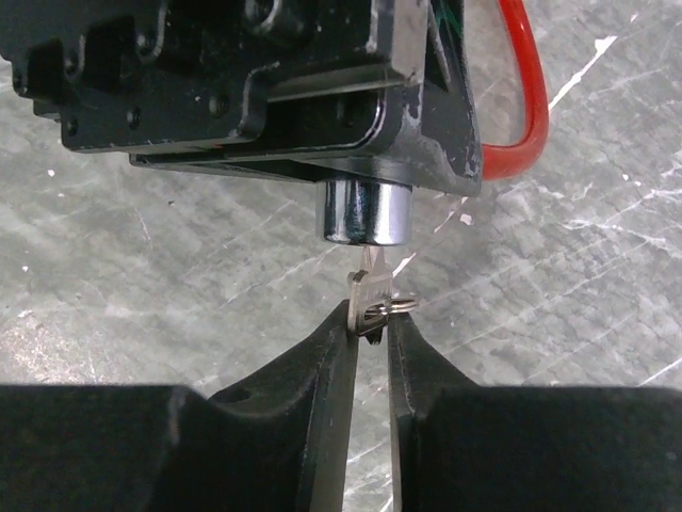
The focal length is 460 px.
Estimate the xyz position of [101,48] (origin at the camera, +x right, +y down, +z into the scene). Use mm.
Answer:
(-35, -30, 71)

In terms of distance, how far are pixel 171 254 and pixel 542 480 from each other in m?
0.224

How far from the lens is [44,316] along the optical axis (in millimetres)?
219

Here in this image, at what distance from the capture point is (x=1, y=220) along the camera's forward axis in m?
0.220

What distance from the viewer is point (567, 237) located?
273mm

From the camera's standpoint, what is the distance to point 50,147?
226mm

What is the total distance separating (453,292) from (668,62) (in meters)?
0.237

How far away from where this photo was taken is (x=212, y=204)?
0.776ft

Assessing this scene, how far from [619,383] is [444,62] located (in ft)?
0.848

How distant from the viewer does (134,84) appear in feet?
0.232

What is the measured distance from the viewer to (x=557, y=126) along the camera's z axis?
11.01 inches

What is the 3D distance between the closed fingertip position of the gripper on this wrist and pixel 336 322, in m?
0.030

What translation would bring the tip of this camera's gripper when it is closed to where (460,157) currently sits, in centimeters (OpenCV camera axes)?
(2.1, -4.3, -3.4)

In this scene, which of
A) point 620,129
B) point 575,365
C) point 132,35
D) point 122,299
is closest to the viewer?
point 132,35

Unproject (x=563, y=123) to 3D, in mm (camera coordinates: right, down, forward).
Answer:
(142, -85, 281)

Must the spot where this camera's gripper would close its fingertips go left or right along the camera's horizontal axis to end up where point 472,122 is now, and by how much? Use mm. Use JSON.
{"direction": "right", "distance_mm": 25}

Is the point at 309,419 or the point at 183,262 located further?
the point at 183,262

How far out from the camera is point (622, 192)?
0.284 meters

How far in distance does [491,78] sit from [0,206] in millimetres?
263

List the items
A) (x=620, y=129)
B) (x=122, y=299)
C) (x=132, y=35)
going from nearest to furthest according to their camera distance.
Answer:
1. (x=132, y=35)
2. (x=122, y=299)
3. (x=620, y=129)

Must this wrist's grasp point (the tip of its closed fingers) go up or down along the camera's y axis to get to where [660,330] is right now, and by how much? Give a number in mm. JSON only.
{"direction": "down", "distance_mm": 30}

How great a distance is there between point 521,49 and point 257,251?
0.628 ft

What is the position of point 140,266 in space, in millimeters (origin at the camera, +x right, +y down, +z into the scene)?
(-94, 5, 228)

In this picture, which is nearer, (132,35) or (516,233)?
(132,35)

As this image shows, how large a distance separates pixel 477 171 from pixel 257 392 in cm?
8.5

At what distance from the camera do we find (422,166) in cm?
7.8

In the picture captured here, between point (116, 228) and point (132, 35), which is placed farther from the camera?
point (116, 228)
